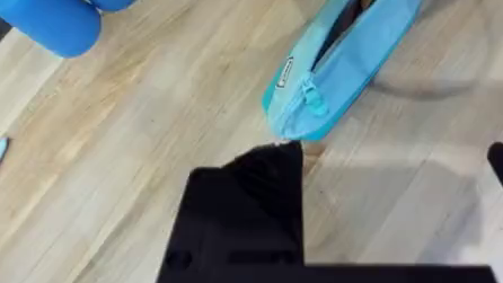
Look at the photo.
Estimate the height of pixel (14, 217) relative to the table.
0.0 centimetres

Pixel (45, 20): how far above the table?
6.8 centimetres

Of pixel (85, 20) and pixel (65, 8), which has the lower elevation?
pixel (85, 20)

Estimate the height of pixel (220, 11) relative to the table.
0.0 centimetres

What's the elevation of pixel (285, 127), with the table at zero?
5.4 centimetres

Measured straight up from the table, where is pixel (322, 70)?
9.8 centimetres

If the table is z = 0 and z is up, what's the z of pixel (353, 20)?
8.8 centimetres

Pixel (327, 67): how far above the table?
9.6 centimetres

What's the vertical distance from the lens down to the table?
43.4 centimetres

